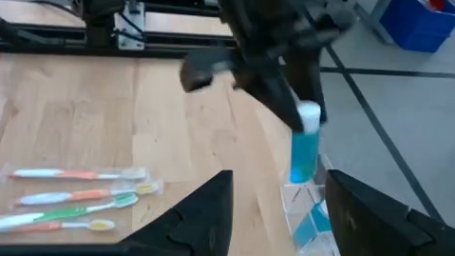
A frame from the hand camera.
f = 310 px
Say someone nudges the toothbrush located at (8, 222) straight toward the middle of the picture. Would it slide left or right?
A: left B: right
B
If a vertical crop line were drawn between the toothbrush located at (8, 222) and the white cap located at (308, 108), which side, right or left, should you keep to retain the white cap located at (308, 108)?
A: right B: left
A
